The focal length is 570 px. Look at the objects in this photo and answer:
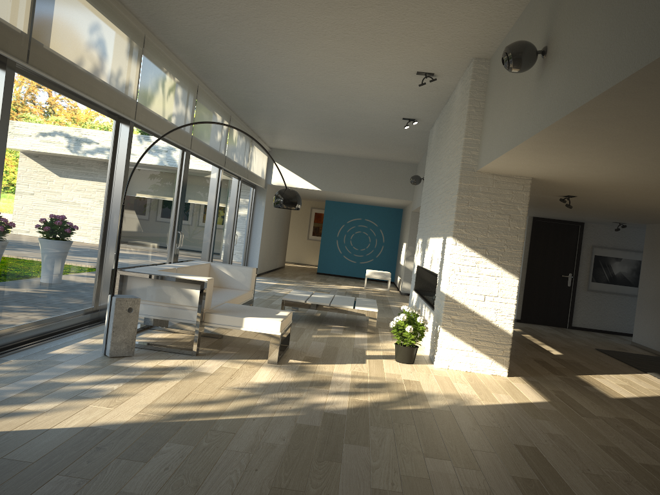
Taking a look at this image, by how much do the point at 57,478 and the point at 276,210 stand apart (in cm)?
1290

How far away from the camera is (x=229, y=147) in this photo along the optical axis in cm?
976

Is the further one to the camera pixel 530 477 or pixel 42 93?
pixel 42 93

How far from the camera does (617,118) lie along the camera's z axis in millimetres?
3035

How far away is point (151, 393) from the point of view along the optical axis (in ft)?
12.2

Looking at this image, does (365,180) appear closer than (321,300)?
No

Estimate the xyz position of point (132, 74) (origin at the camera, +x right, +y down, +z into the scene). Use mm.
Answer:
(-1964, -1647, 5682)

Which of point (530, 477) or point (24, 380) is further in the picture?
point (24, 380)

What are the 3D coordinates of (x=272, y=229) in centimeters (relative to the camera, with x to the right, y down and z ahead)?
(-150, -29, 1503)

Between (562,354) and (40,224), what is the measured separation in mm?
6222

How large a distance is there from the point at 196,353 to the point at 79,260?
1.54 metres

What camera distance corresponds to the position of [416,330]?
566 cm

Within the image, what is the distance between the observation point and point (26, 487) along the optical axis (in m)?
2.30

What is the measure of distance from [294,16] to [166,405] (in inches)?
136

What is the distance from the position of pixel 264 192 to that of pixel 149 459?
36.1 ft

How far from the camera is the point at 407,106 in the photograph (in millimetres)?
7820

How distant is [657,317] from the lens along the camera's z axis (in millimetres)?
8532

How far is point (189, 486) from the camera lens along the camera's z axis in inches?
97.5

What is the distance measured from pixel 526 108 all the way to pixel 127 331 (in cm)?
344

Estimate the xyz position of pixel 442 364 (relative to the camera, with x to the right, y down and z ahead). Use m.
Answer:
(1.10, 1.21, 5.58)

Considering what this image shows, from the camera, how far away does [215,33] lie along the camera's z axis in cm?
577

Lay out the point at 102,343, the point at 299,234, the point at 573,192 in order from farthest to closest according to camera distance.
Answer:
the point at 299,234 > the point at 573,192 > the point at 102,343

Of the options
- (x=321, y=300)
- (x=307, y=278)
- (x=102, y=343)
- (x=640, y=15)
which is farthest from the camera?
(x=307, y=278)
